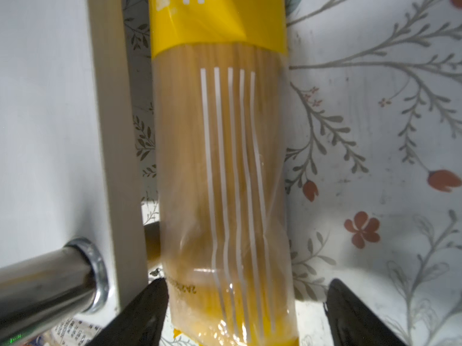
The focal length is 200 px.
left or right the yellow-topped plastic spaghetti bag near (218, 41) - left
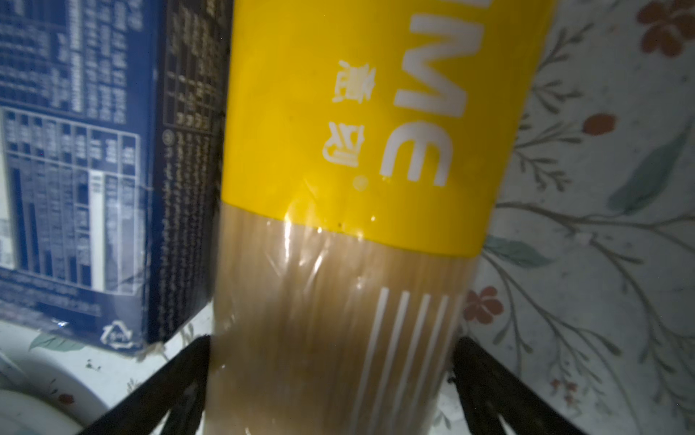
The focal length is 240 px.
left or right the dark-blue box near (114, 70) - left
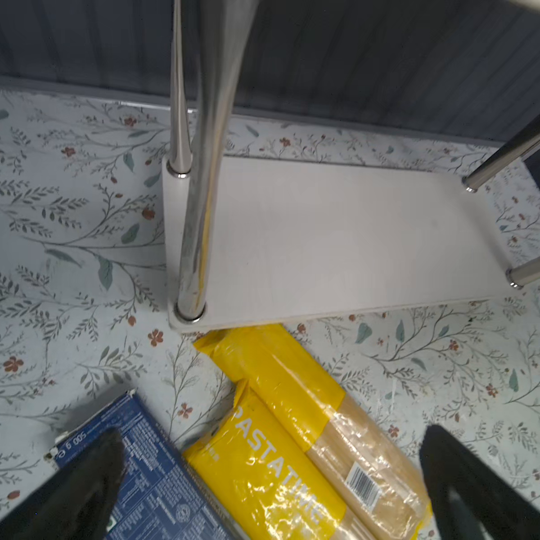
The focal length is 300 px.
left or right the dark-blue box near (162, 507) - left
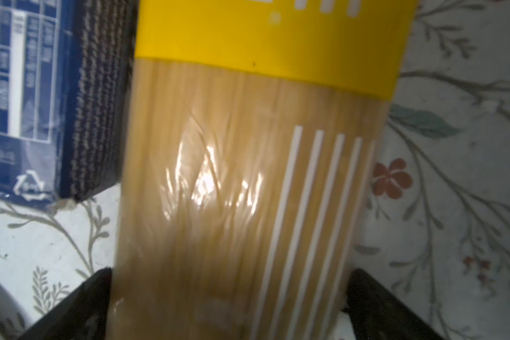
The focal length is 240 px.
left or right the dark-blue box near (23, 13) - left
